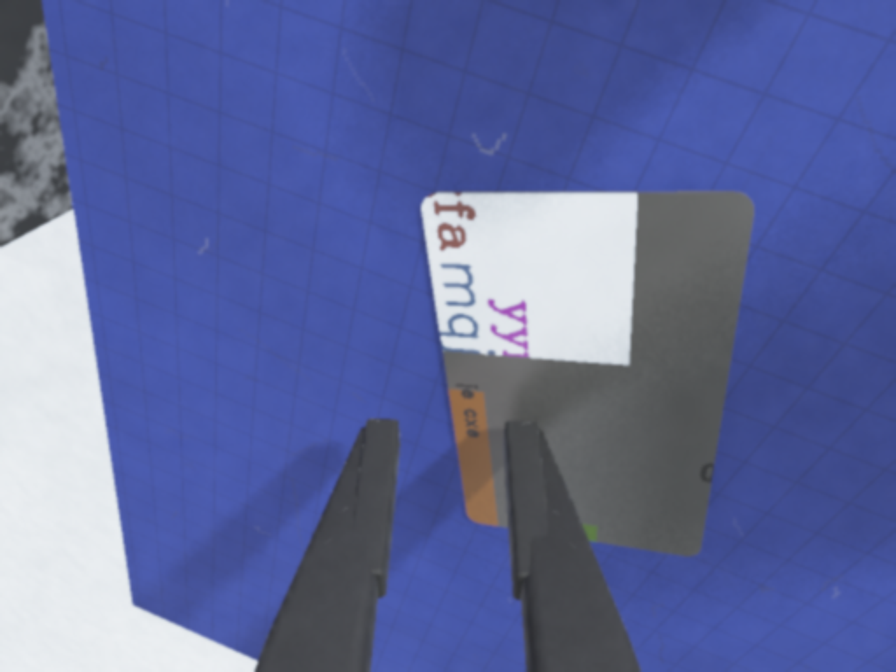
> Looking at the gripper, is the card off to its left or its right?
right
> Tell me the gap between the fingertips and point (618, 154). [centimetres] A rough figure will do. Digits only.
6
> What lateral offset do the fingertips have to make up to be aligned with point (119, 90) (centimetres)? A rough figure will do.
left: 6
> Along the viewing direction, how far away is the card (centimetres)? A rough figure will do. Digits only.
12
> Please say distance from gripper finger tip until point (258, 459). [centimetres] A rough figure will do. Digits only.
7
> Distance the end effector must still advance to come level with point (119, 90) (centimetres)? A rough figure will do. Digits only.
3
